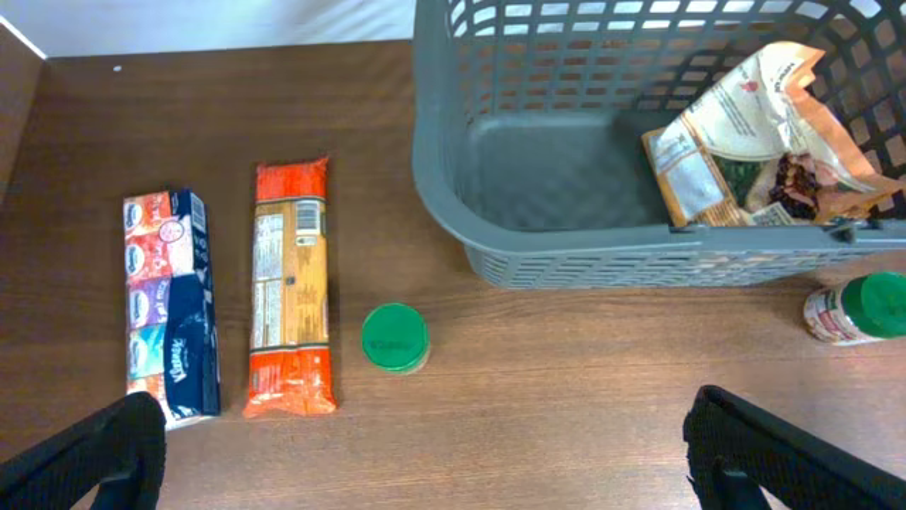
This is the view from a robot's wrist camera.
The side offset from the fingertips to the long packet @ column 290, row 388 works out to 174 millimeters left.
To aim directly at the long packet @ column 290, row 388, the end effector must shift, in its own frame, down.
